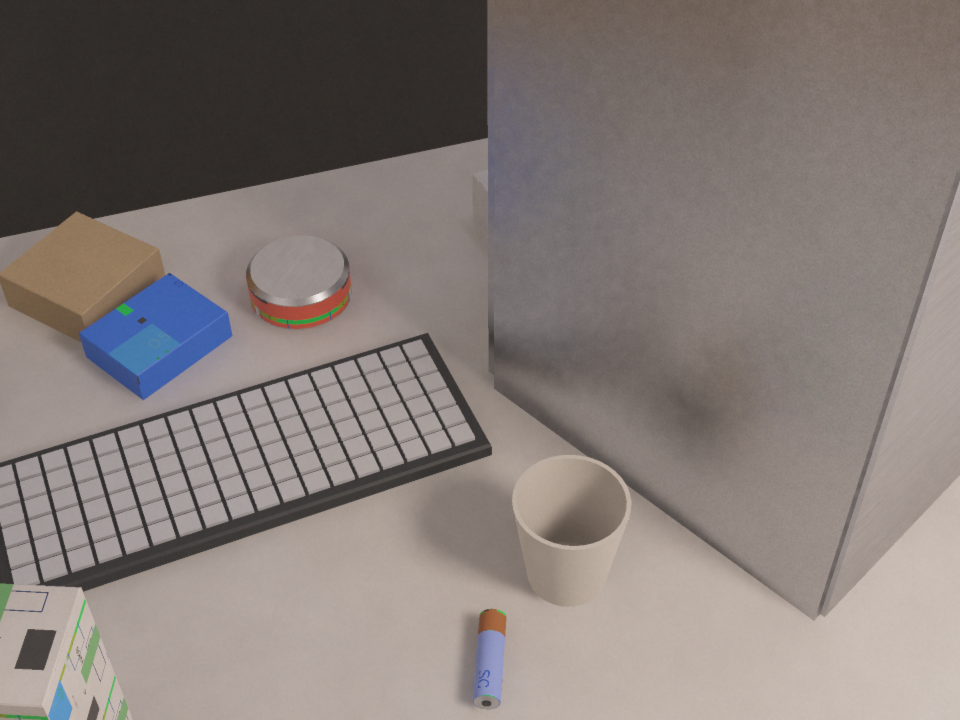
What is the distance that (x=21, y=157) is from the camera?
5.058 feet

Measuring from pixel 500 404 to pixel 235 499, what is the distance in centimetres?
21.9

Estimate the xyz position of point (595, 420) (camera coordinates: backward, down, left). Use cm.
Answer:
(-98.0, 4.4, -8.4)

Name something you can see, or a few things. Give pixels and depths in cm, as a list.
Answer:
- can (299, 282): 109.7 cm
- keyboard (232, 466): 98.8 cm

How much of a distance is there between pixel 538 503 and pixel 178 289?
37.1cm

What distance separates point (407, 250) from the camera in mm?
1175

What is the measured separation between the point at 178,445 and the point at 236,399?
5.9 centimetres

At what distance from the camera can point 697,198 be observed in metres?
0.774

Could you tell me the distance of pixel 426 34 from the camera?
159.7 cm

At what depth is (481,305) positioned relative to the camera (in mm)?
1127

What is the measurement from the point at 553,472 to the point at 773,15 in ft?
1.189

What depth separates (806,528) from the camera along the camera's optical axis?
86.6 centimetres

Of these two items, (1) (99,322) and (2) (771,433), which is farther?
(1) (99,322)

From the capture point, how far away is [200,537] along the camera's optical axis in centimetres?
94.8

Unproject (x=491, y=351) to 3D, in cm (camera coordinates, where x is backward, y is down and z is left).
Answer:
(-105.2, -0.7, -0.9)

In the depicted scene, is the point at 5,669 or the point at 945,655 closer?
the point at 5,669

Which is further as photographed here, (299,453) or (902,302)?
(299,453)

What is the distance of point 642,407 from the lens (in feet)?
3.042
